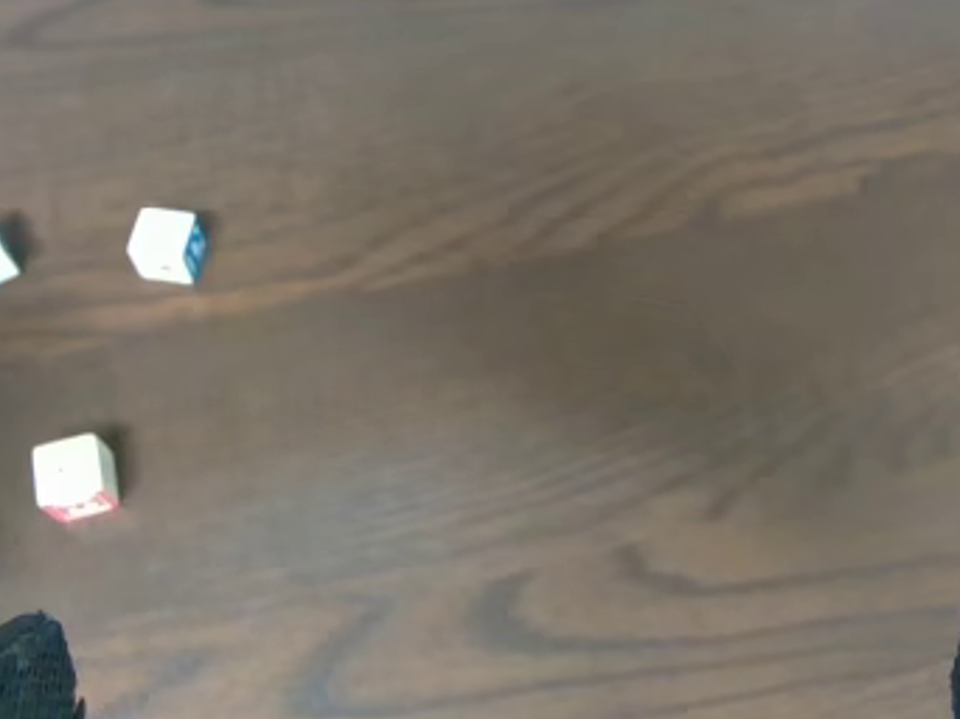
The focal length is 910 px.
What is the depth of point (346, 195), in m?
0.559
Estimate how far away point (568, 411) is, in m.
0.501
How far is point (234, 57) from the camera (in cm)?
60.5
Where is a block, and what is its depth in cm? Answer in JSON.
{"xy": [74, 462], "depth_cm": 44.2}
